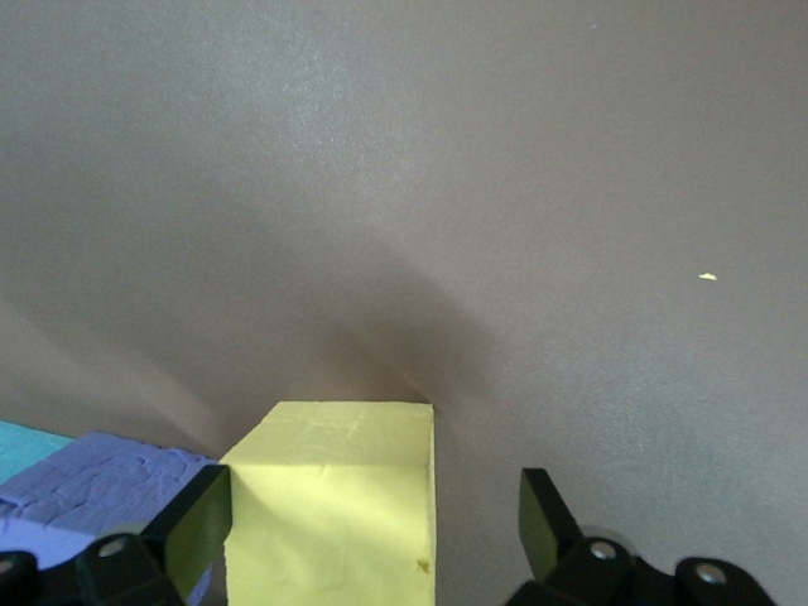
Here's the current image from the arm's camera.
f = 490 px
- What is the projected distance from the fingertips to the purple block @ x=105, y=485 along the approach direction? Roughly is fine. Reply in plain English.
- Only counting the approach direction, the purple block @ x=105, y=485 is forward of the fingertip plane by 6 millimetres.
- gripper to the purple block @ x=105, y=485: go left or go right? Reply in plain English.
- Aligning the TCP with the purple block @ x=105, y=485 requires a shift to the left.
- Compute the displacement from the fingertips to the yellow block @ x=335, y=476 in the end-effector frame. Roughly is fine. Reply in plain English.
- The displacement from the fingertips to the yellow block @ x=335, y=476 in the end-effector frame is 10 millimetres to the left, 16 millimetres up and 23 millimetres back.
